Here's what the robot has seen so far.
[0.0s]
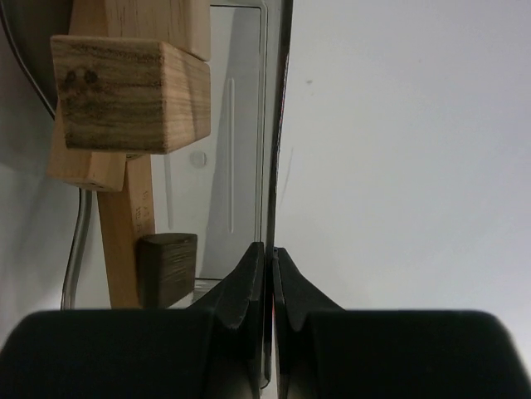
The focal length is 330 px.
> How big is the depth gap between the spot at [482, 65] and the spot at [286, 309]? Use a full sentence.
The depth of the spot at [482, 65] exceeds that of the spot at [286, 309] by 40 cm.
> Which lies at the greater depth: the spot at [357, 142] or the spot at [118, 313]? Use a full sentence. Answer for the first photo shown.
Of the two, the spot at [357, 142] and the spot at [118, 313], the farther is the spot at [357, 142].
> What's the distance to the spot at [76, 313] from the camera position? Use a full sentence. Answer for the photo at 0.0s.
The estimated depth of the spot at [76, 313] from the camera is 3 cm.
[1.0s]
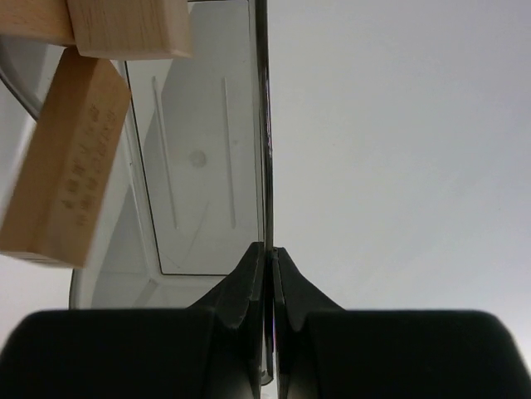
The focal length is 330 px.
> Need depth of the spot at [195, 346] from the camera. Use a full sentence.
By my estimate, the spot at [195, 346] is 3 cm from the camera.
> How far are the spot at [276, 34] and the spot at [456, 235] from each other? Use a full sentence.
The segment joining the spot at [276, 34] and the spot at [456, 235] has a length of 46 cm.
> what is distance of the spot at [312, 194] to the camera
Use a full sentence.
The spot at [312, 194] lies at roughly 59 cm from the camera.
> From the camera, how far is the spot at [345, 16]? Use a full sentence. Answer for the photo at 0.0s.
The camera sees the spot at [345, 16] at a depth of 45 cm.
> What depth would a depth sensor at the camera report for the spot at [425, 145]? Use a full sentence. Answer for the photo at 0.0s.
The spot at [425, 145] lies at roughly 49 cm from the camera.
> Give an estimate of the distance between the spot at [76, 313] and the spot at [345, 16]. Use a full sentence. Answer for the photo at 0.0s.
As the crow flies, the spot at [76, 313] to the spot at [345, 16] is 52 cm.
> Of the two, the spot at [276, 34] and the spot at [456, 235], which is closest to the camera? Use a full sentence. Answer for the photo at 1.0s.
Out of the spot at [276, 34] and the spot at [456, 235], closest to the camera is the spot at [276, 34].
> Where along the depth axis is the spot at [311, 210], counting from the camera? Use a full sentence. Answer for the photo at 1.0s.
The spot at [311, 210] lies at roughly 60 cm from the camera.
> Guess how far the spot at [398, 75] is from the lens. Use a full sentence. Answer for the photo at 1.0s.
Relative to the camera, the spot at [398, 75] sits at a depth of 53 cm.
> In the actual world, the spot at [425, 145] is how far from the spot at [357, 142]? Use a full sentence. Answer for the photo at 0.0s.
The estimated distance from the spot at [357, 142] to the spot at [425, 145] is 11 cm.
